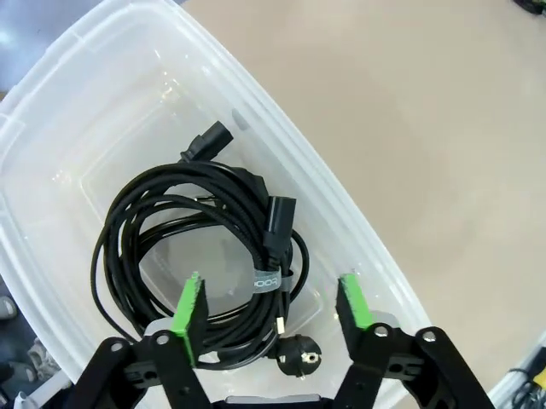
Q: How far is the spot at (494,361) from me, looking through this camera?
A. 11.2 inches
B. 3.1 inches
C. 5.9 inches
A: A. 11.2 inches
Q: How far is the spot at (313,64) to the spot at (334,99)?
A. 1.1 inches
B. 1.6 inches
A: B. 1.6 inches
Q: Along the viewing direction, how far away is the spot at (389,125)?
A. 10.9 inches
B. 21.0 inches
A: A. 10.9 inches
